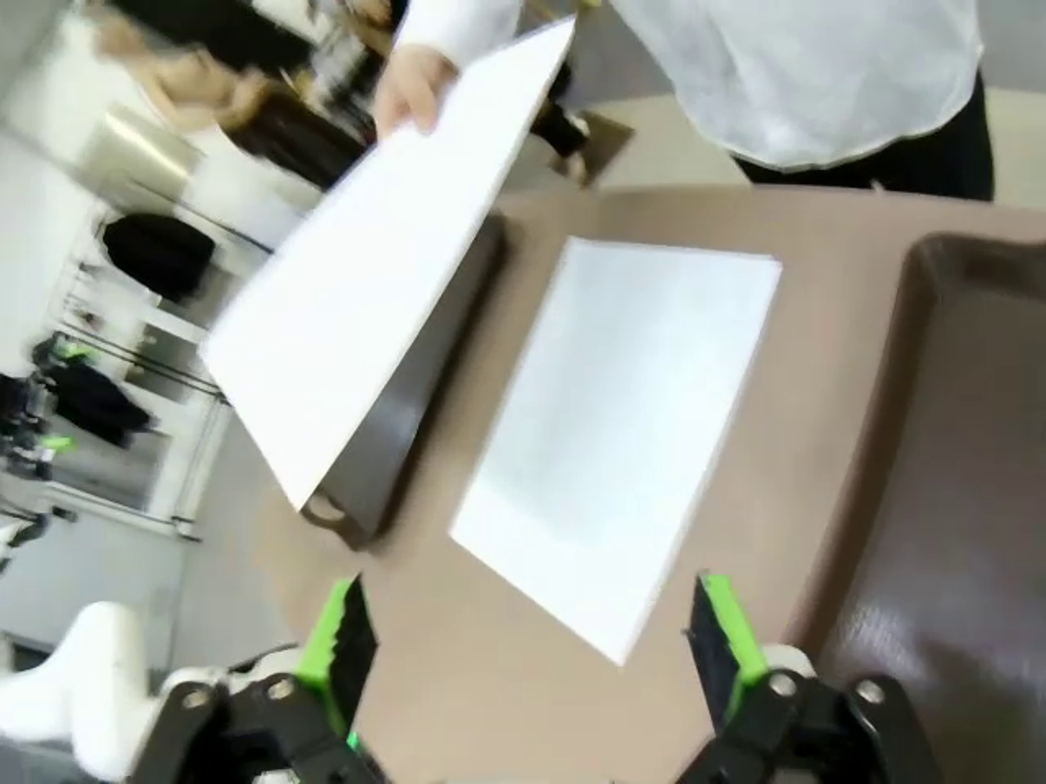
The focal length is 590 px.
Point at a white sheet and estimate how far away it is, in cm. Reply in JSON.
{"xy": [597, 464], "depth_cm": 43.8}
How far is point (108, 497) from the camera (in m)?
3.60
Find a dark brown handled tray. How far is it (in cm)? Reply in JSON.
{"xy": [932, 596], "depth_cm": 24.4}
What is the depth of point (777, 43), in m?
0.40
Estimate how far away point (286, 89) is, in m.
1.75
